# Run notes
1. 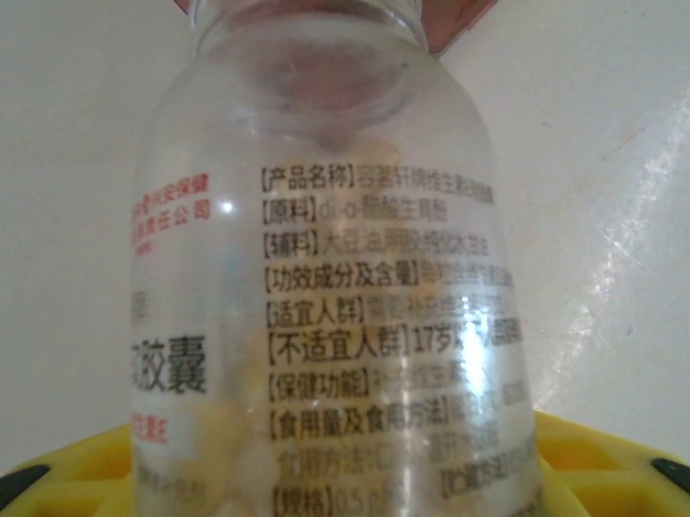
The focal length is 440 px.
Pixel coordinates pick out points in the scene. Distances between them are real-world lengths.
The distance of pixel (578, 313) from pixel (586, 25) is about 7.5 centimeters.
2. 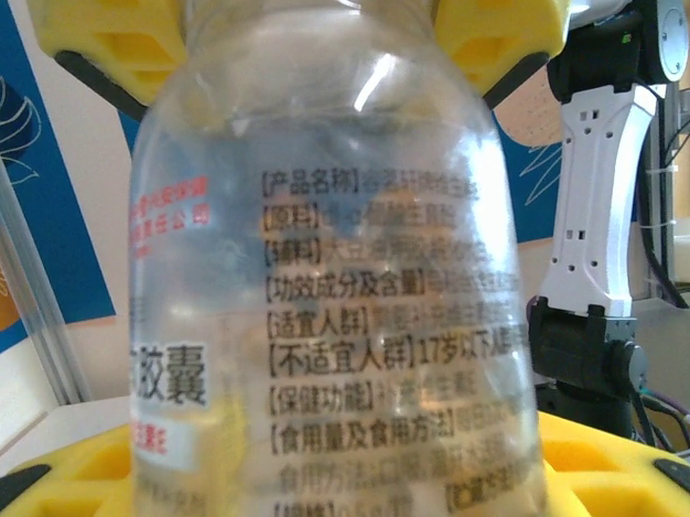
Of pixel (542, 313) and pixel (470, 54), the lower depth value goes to pixel (470, 54).
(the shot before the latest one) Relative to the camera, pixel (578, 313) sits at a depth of 12.0 centimeters.
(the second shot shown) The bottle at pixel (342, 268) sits 5.0 centimeters from the camera.
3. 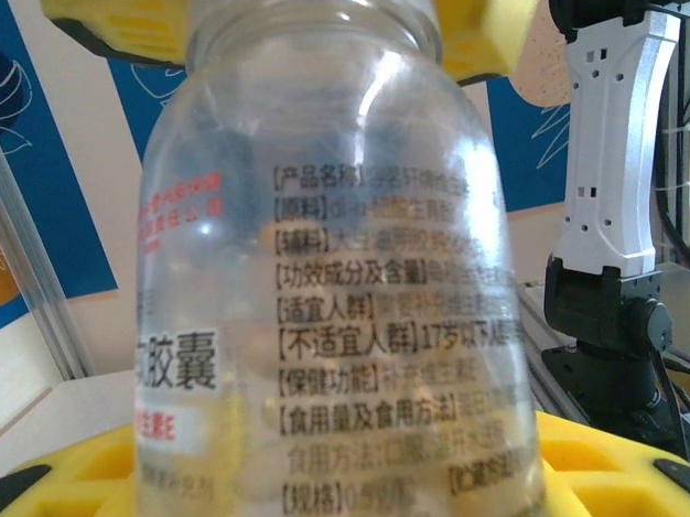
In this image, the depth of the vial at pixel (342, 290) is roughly 4.9 centimeters.
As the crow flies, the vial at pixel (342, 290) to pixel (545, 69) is 68.6 centimeters.
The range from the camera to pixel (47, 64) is 63.9 centimeters.
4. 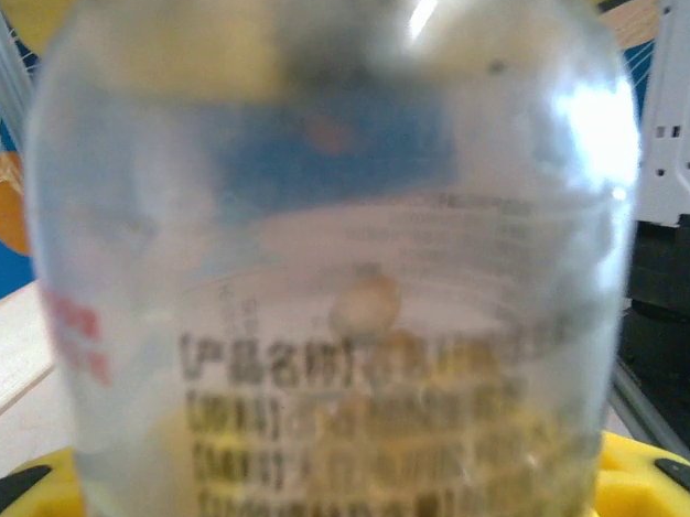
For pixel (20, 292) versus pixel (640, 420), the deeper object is pixel (20, 292).
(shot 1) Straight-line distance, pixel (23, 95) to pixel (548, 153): 13.9 centimeters.
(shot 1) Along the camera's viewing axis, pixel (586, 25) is 10.9 centimeters out.
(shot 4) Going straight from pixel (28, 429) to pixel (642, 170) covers 69.2 centimeters.
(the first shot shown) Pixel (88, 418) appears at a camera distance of 12.5 centimeters.
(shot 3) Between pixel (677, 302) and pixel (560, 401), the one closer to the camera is pixel (560, 401).
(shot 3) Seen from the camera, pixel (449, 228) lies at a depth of 5.6 centimeters.
